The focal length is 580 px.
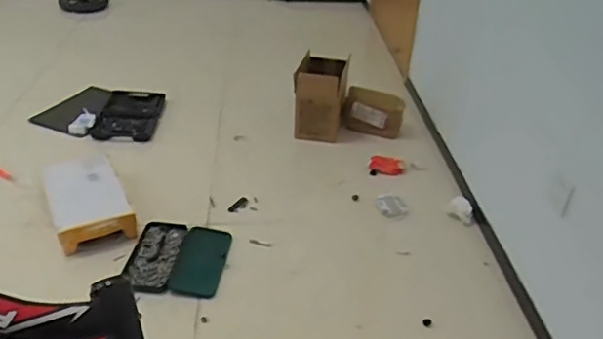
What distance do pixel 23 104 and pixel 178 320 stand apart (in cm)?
125.6

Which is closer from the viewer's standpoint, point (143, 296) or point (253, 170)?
point (143, 296)

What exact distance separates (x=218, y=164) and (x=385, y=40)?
3.579ft

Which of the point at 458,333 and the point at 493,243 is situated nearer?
the point at 458,333

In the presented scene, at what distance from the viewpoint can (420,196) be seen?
1.630m

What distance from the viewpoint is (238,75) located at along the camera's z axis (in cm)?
235.3

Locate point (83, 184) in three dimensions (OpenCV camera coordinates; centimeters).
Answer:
(-59.2, 4.1, 156.4)

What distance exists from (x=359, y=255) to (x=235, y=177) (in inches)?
18.00

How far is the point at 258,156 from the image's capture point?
6.030 ft

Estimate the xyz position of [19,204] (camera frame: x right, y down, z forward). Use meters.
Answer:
(-0.804, 0.099, 1.639)

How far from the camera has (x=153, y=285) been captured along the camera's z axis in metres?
1.386

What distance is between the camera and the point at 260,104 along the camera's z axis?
86.72 inches

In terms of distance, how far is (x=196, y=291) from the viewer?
1.389 metres

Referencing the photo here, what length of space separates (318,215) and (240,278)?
0.294 meters

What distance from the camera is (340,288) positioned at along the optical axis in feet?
4.700

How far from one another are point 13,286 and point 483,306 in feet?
3.687

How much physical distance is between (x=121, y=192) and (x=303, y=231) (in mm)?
508

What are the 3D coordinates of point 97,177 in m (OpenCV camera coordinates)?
(-0.561, 0.023, 1.581)

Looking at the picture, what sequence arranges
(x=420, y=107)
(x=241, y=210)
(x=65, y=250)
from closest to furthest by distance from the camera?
(x=65, y=250), (x=241, y=210), (x=420, y=107)

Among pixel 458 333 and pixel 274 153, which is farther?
pixel 274 153

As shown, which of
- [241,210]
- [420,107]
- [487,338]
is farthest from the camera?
[420,107]

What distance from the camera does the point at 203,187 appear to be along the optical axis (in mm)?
1693

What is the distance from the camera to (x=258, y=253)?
152.6 centimetres
